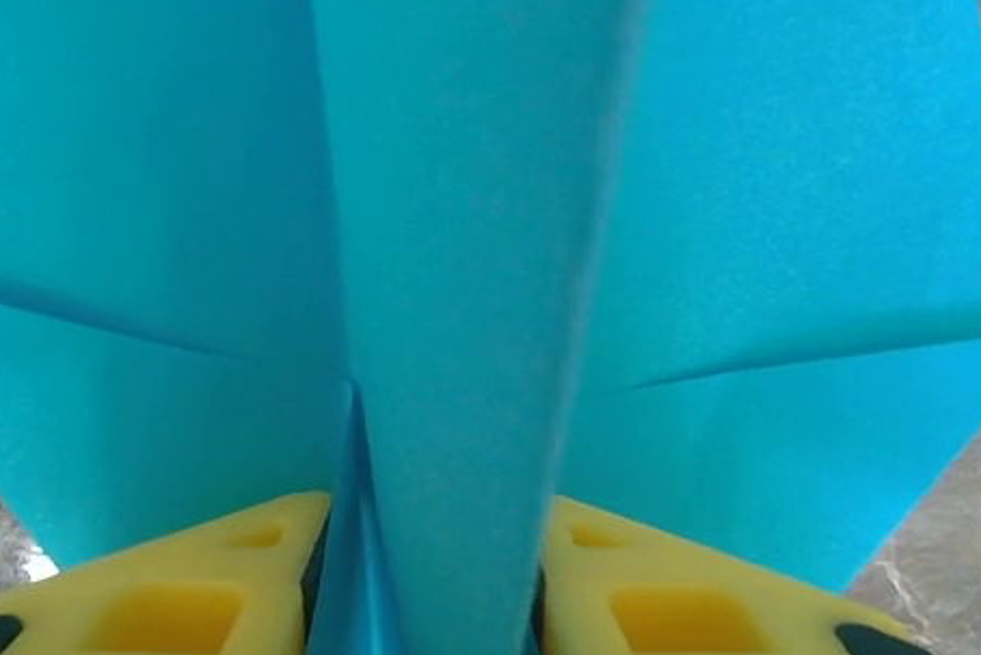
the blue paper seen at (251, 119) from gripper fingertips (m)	0.049
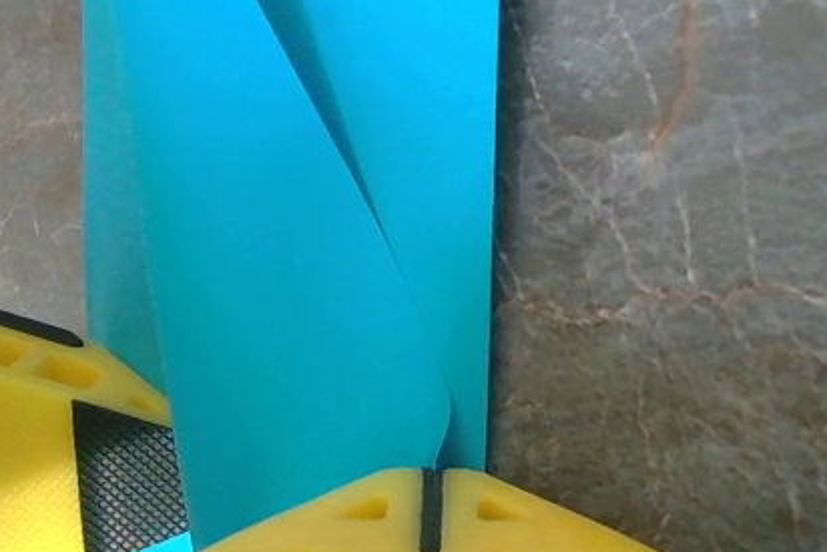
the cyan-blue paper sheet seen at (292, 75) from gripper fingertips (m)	0.055
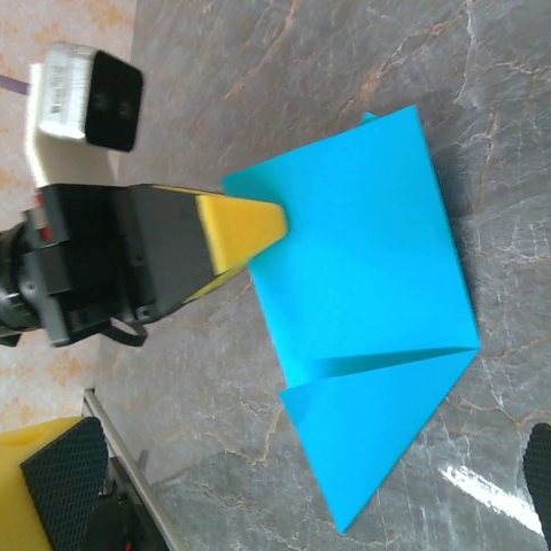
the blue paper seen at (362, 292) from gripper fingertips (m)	0.108
